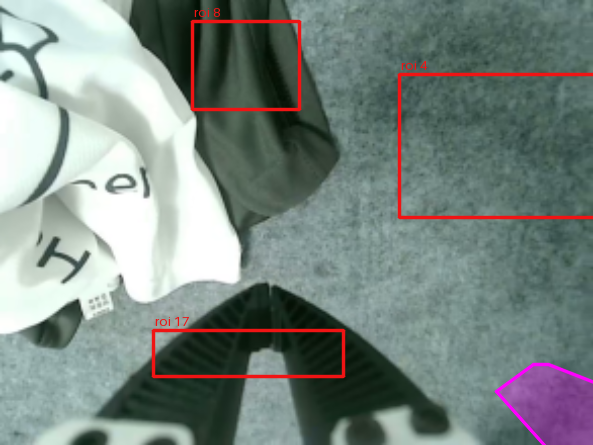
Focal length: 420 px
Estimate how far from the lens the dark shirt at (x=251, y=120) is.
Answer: I'd say 16.0 cm.
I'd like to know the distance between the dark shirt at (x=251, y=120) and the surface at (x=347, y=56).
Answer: I get 4.5 cm.
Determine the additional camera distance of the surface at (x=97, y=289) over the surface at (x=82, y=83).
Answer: Around 4.4 cm, I think.
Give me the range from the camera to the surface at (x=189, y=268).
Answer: It's 18.2 cm away.
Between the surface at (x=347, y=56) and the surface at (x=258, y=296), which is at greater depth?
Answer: The surface at (x=347, y=56) sits farther back.
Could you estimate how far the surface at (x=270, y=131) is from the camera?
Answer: I'd say 15.9 cm.
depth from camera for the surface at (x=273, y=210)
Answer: Roughly 17.1 cm.
